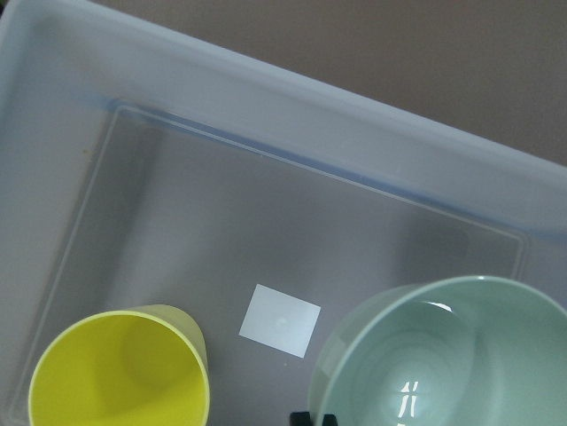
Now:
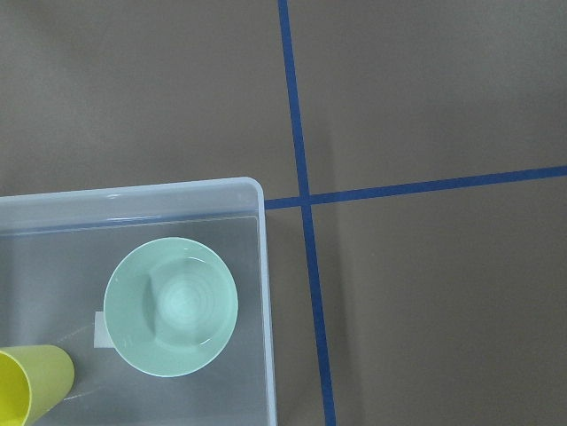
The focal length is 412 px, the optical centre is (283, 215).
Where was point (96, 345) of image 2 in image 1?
[242, 332]
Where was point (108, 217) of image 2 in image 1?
[327, 158]
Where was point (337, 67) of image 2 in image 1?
out of view
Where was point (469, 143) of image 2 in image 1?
out of view
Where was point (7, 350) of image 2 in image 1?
[169, 322]
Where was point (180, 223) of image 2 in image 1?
[416, 206]
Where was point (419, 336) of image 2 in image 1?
out of view
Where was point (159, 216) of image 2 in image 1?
[393, 184]
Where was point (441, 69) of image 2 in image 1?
out of view
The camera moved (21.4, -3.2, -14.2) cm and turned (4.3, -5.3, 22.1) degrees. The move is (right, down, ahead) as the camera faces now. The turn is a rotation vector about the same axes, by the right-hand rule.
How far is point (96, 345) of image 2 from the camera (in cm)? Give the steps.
Same point in image 1: (242, 332)
Lens distortion: small
With the camera's turn undone = (242, 332) rotated by (-4.3, 5.3, -22.1) degrees = (333, 365)
Disparity in x = 333 − 96 = 237 px
Pixels from centre = 333 − 283 = 50 px
Depth = (focal length × move right − pixels from centre × move ahead) / disparity = (412 × 21.4 − 50 × (-14.2)) / 237 = (8816.8 − (-710)) / 237 = 9526.8 / 237 = 40.2 cm
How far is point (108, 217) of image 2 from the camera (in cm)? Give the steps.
Same point in image 1: (327, 158)
Lens distortion: small
With the camera's turn undone = (327, 158) rotated by (-4.3, 5.3, -22.1) degrees = (346, 168)
Disparity in x = 346 − 108 = 238 px
Pixels from centre = 346 − 283 = 63 px
Depth = (focal length × move right − pixels from centre × move ahead) / disparity = (412 × 21.4 − 63 × (-14.2)) / 238 = (8816.8 − (-894.6)) / 238 = 9711.4 / 238 = 40.8 cm
